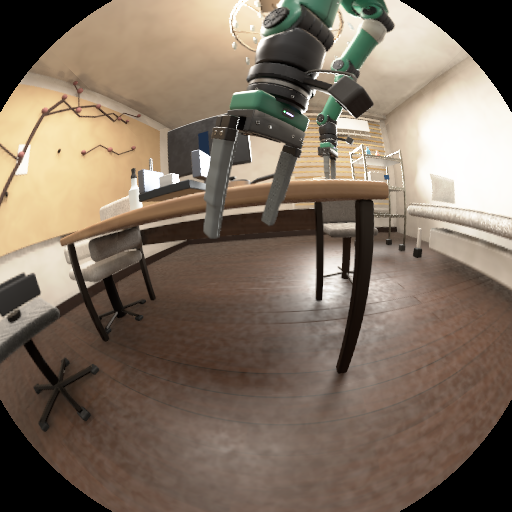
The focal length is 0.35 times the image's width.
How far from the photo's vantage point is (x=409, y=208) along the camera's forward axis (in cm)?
171.1

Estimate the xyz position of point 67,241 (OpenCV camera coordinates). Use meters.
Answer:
(-1.053, -0.081, 0.579)

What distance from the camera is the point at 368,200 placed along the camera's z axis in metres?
0.41

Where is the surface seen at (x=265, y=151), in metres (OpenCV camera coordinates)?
(0.211, -2.317, 3.449)

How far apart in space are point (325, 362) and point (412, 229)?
3926 mm

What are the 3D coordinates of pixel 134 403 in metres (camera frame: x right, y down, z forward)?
(-0.543, 0.659, 0.455)

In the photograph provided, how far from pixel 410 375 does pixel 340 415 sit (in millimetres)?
386

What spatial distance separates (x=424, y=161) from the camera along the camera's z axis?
192.6cm

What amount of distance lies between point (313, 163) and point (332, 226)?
2738 mm

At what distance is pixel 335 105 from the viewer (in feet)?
1.33

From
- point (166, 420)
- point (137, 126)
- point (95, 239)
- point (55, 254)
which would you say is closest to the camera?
point (166, 420)

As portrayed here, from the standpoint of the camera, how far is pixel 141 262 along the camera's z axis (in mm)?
1345

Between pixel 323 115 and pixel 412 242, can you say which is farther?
pixel 412 242

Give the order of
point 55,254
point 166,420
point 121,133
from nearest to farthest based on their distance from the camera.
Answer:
point 166,420 → point 55,254 → point 121,133

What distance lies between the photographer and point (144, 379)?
607 mm

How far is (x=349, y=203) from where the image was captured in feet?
4.97

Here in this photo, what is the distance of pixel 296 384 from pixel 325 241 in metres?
2.85

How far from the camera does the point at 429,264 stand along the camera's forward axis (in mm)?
1429

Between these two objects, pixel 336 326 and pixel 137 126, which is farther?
pixel 137 126

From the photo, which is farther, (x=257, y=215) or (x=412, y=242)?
(x=412, y=242)

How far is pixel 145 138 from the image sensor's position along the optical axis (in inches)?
94.50

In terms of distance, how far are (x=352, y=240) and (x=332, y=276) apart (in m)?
1.80

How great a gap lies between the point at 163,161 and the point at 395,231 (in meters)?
5.75
